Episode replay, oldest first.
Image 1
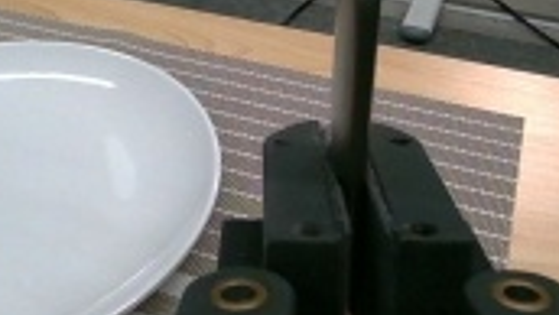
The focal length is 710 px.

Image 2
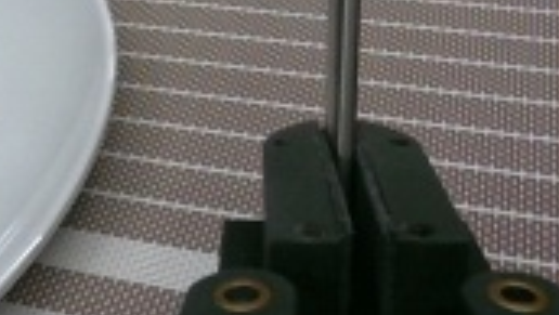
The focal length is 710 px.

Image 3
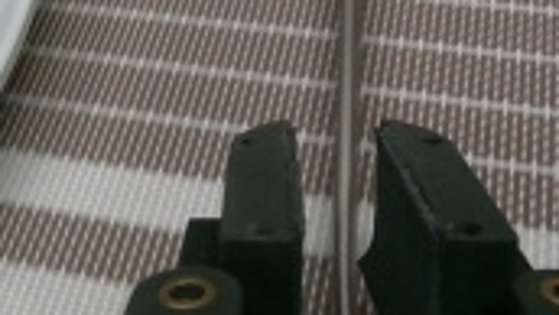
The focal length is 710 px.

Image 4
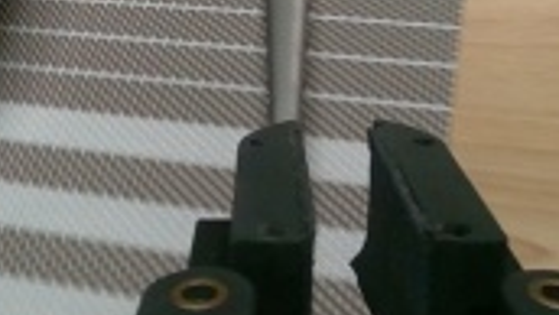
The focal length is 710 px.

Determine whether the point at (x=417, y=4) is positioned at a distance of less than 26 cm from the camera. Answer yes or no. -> yes
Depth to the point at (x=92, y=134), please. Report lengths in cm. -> 17.4 cm
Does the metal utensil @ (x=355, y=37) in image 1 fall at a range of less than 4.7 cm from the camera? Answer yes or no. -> no
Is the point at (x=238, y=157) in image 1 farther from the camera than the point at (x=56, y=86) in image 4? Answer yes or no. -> yes
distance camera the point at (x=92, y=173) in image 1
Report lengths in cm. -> 31.6 cm
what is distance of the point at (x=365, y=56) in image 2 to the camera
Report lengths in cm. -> 21.3 cm
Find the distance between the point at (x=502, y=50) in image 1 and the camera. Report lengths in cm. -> 159.6 cm
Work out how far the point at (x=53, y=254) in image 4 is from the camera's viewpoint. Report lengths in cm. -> 15.7 cm
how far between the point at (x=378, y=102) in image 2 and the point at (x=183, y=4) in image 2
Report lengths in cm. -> 7.6 cm
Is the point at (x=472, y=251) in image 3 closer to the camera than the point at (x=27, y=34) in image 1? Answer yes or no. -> yes
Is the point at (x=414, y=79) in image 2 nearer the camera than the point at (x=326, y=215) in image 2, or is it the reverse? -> the point at (x=326, y=215) in image 2
